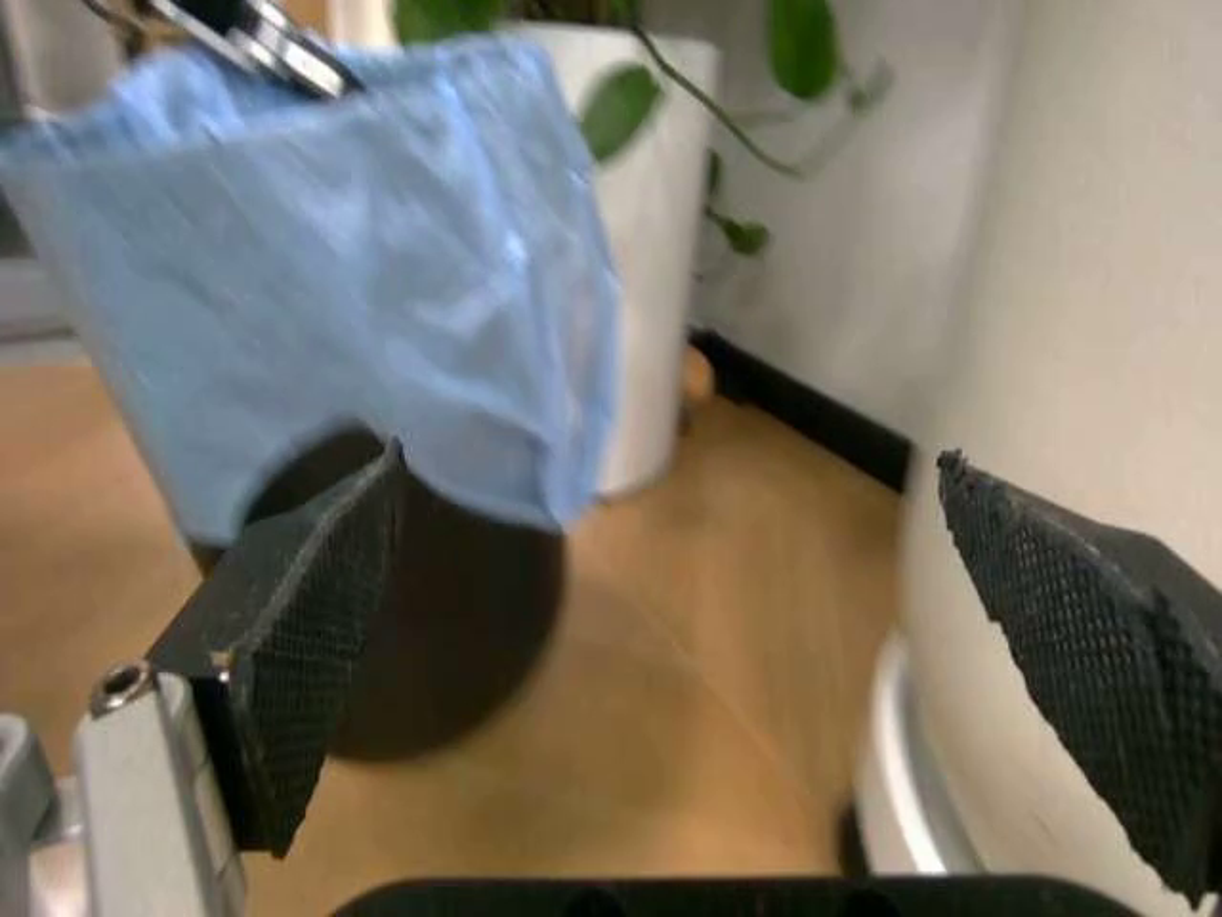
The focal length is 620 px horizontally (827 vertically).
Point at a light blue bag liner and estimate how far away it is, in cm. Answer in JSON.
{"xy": [287, 268], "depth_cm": 21.8}
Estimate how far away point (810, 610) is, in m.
0.680
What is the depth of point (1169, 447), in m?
0.210
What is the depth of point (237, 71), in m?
0.356
